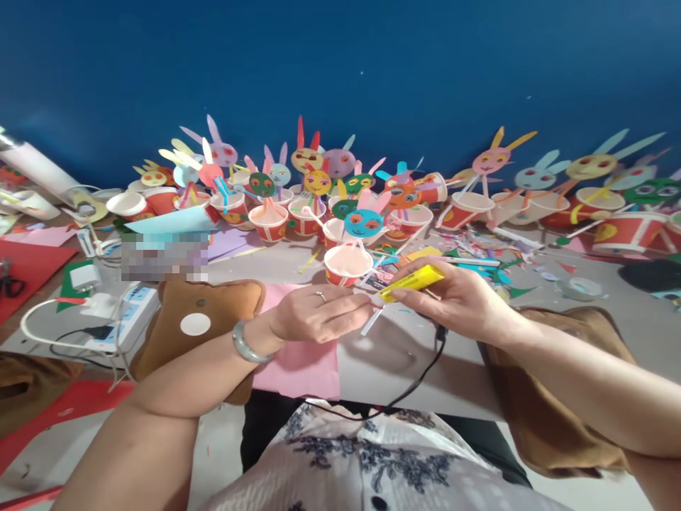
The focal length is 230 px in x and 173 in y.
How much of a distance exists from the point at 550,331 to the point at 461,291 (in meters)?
0.089

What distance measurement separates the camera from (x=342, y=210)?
37.6 cm

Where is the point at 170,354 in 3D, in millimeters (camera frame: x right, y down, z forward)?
(-230, 180, 267)

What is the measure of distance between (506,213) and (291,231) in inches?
16.82

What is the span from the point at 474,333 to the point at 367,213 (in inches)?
8.39

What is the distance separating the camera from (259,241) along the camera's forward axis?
1.509 ft

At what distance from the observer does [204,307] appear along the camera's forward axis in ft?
0.926

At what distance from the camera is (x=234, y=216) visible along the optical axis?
43.7 centimetres

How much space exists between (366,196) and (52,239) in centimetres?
69.0

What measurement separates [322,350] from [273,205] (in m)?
0.328

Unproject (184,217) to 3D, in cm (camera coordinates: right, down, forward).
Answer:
(-30.6, -10.1, 39.0)

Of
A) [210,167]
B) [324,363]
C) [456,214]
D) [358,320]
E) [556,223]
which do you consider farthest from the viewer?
[556,223]

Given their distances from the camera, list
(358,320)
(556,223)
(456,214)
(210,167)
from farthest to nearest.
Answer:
1. (556,223)
2. (456,214)
3. (210,167)
4. (358,320)

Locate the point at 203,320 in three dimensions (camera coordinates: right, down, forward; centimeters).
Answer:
(-18.4, 11.7, 27.4)

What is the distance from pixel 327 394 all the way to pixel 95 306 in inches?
13.82

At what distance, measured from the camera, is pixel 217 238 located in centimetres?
44.9

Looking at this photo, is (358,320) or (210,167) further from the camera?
(210,167)

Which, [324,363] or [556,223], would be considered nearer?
[324,363]

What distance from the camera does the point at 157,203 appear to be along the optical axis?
421mm

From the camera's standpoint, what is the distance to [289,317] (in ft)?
0.737

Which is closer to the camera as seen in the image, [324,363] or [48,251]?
[324,363]

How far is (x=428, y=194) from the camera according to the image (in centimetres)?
47.2

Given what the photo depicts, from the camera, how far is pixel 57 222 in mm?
419
